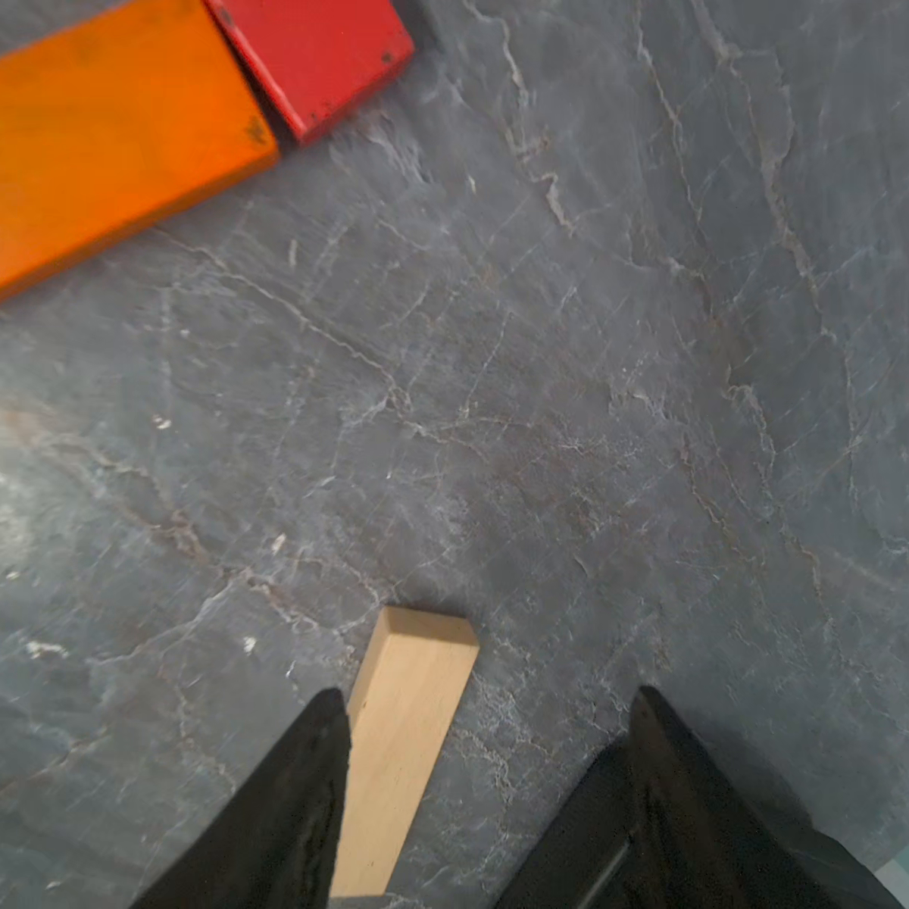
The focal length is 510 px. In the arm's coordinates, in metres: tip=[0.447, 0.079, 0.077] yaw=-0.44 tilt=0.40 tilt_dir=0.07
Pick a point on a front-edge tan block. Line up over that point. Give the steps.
Front-edge tan block: pixel (423, 648)
Going straight down, the gripper lands at: (415, 555)
Error right in the image ≈ -0.001 m
Error up in the image ≈ -0.021 m
Image right, in the arm's axes = (cos(yaw), sin(yaw)) = (cos(-0.44), sin(-0.44)) = (0.905, -0.426)
Image up, in the arm's axes = (-sin(yaw), cos(yaw)) = (0.426, 0.905)
Move = error right × image right + error up × image up = -0.001 × (0.905, -0.426) + (-0.021) × (0.426, 0.905) = (-0.010, -0.019) m
Target = tip + move = (0.447, 0.079) + (-0.010, -0.019) = (0.437, 0.060) m
Distance to move = √((-0.010)² + (-0.019)²) = 0.021 m
Lined up before the move (within 0.02 m)? 0.021 ≥ 0.02, so no
